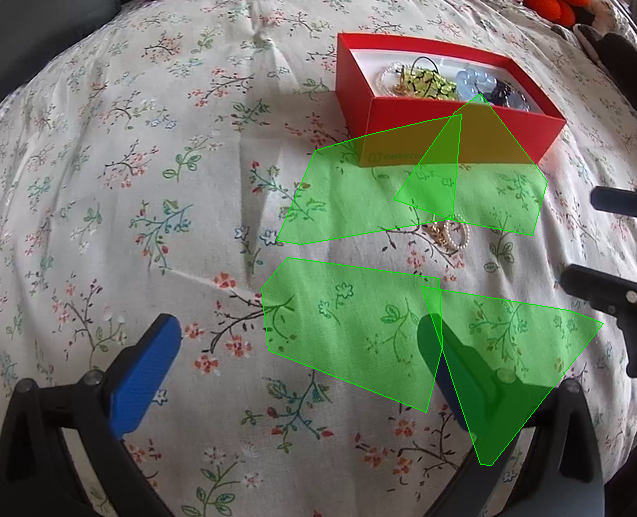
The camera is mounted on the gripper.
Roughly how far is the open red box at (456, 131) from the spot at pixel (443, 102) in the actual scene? 0.03 metres
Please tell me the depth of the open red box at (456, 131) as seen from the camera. 0.15 metres
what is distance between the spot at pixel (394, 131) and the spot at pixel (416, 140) 0.02 metres
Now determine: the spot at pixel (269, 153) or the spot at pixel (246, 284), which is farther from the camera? the spot at pixel (269, 153)
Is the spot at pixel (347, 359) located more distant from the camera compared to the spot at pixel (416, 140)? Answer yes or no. no
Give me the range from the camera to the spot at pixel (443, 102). 0.13 metres
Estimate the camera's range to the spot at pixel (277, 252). 0.15 metres
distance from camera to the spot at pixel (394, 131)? 0.15 metres
